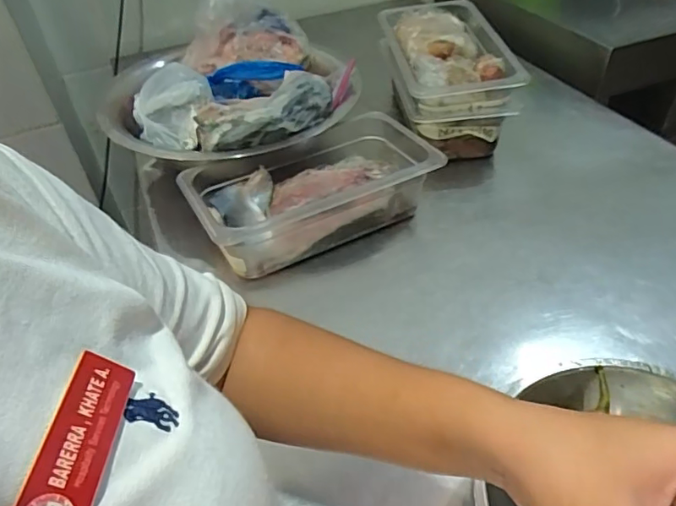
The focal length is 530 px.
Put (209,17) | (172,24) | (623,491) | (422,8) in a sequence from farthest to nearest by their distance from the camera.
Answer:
(172,24), (422,8), (209,17), (623,491)

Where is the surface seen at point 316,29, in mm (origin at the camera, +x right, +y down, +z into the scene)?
(-55, -578, 1351)

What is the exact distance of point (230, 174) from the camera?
0.72 meters

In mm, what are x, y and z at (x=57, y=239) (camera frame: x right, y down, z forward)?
(-114, -6, 213)

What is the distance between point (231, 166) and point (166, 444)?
1.819 feet

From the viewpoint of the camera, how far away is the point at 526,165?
0.83 metres

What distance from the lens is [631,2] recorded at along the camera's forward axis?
128.4 cm

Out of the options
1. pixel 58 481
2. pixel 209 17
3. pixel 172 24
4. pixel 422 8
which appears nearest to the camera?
pixel 58 481

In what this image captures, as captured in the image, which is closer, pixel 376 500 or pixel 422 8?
pixel 376 500

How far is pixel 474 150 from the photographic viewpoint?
2.715 ft

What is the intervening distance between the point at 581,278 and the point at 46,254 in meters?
0.58

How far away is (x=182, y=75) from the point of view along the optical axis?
75.2cm

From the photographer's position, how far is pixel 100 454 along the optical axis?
17.8 cm

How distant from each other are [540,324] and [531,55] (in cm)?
68.0

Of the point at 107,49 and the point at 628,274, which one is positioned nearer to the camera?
the point at 628,274

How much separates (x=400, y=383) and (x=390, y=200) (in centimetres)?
44.2

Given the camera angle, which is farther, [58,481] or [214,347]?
[214,347]

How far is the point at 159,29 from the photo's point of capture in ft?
3.85

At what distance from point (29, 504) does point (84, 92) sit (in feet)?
4.28

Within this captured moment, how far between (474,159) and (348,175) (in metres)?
0.21

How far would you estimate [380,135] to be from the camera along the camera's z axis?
0.77 meters

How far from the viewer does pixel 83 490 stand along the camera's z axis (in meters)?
0.17

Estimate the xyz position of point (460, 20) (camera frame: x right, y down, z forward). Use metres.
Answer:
(0.218, -0.413, 0.931)
